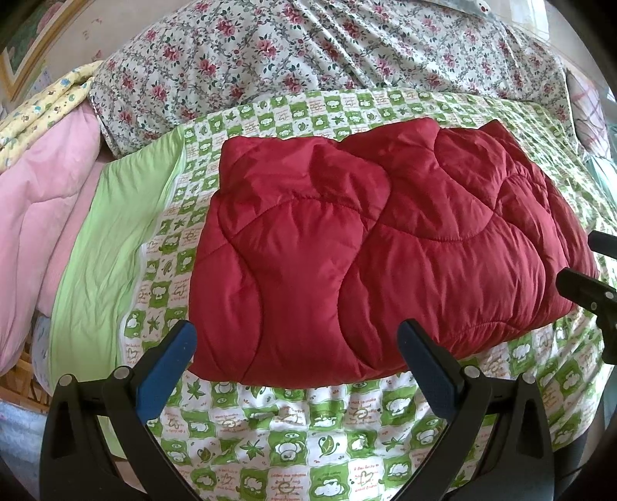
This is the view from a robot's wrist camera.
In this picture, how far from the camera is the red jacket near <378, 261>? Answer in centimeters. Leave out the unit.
18.0
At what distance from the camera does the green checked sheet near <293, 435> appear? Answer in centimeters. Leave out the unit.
19.2
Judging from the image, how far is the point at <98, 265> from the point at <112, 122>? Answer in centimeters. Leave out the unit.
41.8
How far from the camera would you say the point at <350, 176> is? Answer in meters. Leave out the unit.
0.230
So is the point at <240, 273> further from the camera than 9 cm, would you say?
yep
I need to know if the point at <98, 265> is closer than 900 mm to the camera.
yep
